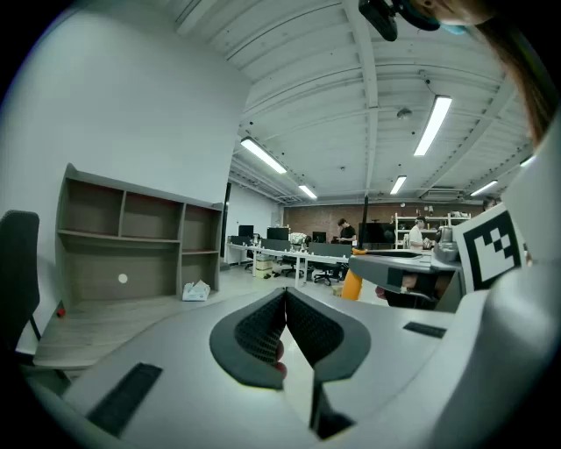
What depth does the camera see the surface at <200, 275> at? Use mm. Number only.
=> 798
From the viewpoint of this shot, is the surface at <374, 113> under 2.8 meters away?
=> yep
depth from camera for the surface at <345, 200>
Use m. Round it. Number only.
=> 5.02
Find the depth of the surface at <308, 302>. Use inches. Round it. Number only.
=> 3
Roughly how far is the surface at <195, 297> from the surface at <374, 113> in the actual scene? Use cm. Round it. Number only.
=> 261
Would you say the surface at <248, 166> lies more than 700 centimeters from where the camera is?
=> nope
